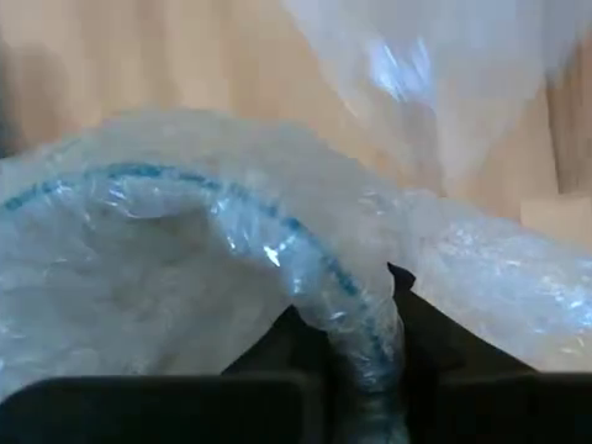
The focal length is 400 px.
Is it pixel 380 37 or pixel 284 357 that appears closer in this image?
pixel 284 357

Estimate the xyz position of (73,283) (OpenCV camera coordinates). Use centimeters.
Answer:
(-6.0, 1.7, 11.1)

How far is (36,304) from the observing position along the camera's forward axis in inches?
4.39

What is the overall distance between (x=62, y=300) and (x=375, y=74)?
230 mm

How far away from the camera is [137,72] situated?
0.998 feet

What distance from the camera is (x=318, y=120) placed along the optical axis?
0.280m

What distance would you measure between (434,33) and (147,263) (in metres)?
0.240

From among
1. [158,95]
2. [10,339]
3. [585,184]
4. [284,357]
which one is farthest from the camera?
[158,95]

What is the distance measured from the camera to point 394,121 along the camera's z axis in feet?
0.884

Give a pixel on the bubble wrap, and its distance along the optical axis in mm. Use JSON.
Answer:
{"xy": [292, 247], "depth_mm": 76}

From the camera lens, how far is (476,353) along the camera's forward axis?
0.202 feet

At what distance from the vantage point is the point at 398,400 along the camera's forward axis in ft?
0.238

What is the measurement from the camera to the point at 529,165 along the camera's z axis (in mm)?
254

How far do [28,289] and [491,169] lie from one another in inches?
10.10

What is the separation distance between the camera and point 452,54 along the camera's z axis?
0.257 metres

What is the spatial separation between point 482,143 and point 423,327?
22.4 cm

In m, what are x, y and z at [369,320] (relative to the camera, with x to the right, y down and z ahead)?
(0.013, 0.018, 0.072)

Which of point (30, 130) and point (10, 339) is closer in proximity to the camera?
point (10, 339)
